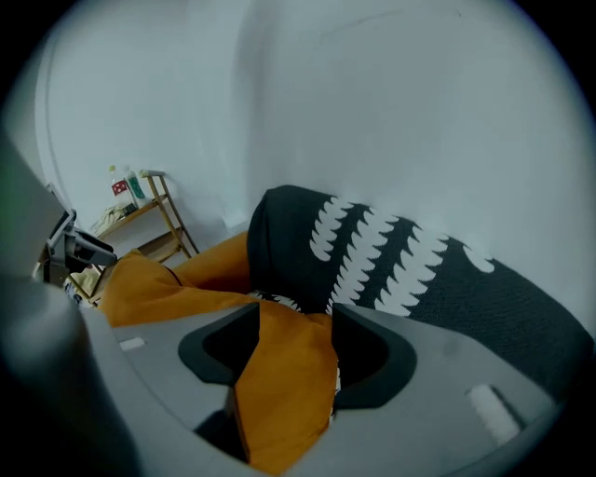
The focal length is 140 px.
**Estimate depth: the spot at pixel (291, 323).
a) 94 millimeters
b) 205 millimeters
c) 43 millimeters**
b

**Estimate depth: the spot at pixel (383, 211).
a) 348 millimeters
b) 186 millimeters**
b

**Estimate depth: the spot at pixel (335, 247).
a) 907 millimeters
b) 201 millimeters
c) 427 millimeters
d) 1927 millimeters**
b

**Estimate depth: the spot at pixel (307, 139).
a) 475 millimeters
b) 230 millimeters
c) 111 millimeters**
b

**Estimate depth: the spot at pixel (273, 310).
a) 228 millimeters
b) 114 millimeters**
a

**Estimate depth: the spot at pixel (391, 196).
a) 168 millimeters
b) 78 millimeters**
a

